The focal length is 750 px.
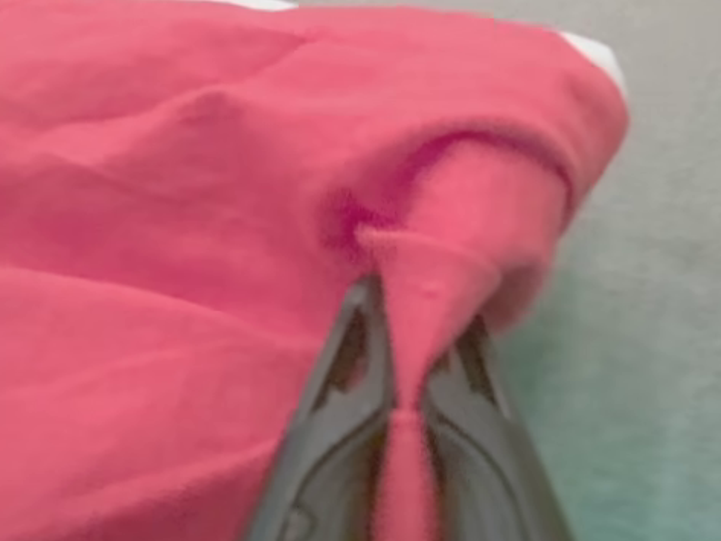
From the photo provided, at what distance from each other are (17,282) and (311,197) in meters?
0.041

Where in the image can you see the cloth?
(32, 267)

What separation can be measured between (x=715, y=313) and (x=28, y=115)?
137 mm

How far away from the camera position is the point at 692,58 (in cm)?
23.5

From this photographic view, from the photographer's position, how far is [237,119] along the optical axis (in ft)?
0.366

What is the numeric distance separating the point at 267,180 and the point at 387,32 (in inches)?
1.37

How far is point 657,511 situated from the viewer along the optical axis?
126 mm

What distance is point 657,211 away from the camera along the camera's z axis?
177mm

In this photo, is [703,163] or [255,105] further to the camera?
[703,163]

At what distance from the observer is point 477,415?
0.252ft

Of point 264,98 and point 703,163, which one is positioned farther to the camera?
point 703,163

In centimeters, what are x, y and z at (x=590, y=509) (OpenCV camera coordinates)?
(3.9, 4.0, 12.6)

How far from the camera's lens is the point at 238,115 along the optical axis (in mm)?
112

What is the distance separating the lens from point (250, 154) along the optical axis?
4.36 inches

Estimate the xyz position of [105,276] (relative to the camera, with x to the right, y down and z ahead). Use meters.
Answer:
(-0.038, 0.001, 0.116)

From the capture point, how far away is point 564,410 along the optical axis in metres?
0.139

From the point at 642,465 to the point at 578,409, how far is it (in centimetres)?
1.5
